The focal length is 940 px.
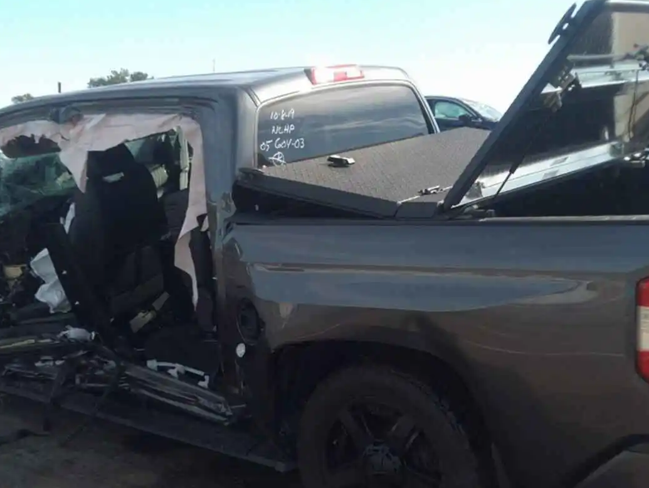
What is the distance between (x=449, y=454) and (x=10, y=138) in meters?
3.02

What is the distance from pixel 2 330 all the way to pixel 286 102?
202 cm

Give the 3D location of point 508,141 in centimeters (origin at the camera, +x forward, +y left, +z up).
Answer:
(324, -63, 35)

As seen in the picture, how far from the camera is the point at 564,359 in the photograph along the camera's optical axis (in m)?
2.96

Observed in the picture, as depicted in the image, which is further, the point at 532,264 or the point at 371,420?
the point at 371,420

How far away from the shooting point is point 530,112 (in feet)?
10.4

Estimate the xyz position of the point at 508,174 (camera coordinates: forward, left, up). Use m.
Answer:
(3.50, -0.68, 0.26)

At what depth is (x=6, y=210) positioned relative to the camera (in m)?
5.67

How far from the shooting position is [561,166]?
3.95m

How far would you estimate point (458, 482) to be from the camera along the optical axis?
3277 mm

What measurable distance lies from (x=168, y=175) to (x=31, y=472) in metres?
1.76

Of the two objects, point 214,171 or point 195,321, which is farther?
point 195,321

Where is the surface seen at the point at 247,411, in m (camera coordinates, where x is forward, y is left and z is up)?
(3.93, 0.32, -0.70)

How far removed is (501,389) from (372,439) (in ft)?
2.08

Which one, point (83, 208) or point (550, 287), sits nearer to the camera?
point (550, 287)

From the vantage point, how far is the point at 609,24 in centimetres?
331

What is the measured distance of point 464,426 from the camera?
3283mm

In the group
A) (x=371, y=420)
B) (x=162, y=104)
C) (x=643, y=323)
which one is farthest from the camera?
(x=162, y=104)

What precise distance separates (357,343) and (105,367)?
157 cm

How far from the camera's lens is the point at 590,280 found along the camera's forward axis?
2879 mm

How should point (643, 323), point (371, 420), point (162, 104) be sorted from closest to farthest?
point (643, 323)
point (371, 420)
point (162, 104)

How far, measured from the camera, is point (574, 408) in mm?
2993

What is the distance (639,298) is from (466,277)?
59 centimetres
